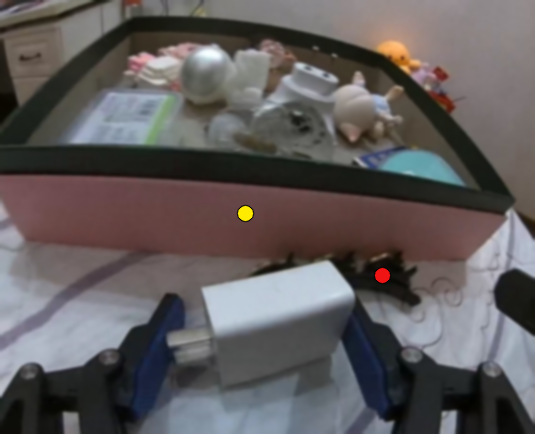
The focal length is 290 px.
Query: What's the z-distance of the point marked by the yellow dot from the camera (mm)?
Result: 117
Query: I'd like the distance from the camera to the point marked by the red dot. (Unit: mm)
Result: 140
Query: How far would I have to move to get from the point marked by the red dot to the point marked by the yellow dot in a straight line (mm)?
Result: 78
